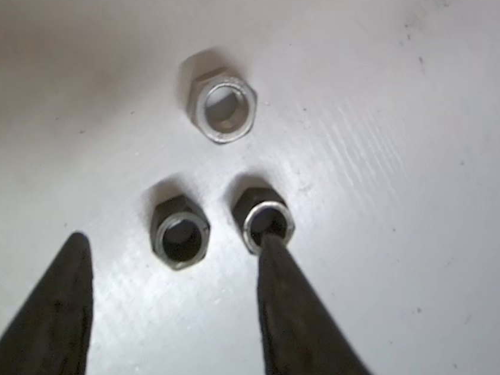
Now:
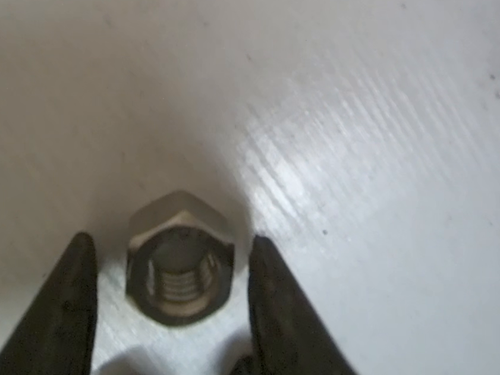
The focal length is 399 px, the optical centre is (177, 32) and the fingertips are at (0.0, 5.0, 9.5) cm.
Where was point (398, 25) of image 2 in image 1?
out of view
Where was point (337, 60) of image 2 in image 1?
[319, 2]
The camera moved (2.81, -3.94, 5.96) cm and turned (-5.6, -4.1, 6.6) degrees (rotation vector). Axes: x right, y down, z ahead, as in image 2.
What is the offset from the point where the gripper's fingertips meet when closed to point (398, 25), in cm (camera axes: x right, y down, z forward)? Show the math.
Same point in image 1: out of view, so can't triangulate
Estimated depth ≈ 9.1 cm
Right of the camera = (x - centre x) · depth / focal length = (398 - 177) · 9.1 / 399 = 5.0 cm
Down from the camera = (y - centre y) · depth / focal length = (25 - 32) · 9.1 / 399 = -0.2 cm
From the fingertips = (right, down, depth) - fingertips = (5.0, -0.2, 9.1) - (0.0, 5.0, 9.5) = (5.0, -5.2, -0.4) cm
Would the fingertips close on that exact spot? no
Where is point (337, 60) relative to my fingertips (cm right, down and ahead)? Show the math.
Same point in image 1: (319, 2)
Lens distortion: small
Corrected for the turn = (319, 2) rotated by (5.6, 4.1, -6.6) degrees = (347, -58)
Shift in y = -58 - 60 = -118 px
Pixels from centre = -58 - 32 = -90 px
Depth = (focal length · move down - pixels from centre · move ahead) / shift = (399 · (-3.94) - (-90) · 5.96) / (-118) = (-1572.06 - (-536.4)) / (-118) = -1035.66 / (-118) = 8.8 cm
Right of the camera = (x - centre x) · depth / focal length = (337 - 177) · 8.8 / 399 = 3.5 cm
Down from the camera = (y - centre y) · depth / focal length = (60 - 32) · 8.8 / 399 = 0.6 cm
From the fingertips = (right, down, depth) - fingertips = (3.5, 0.6, 8.8) - (0.0, 5.0, 9.5) = (3.5, -4.4, -0.7) cm
Would the fingertips close on that exact spot? no
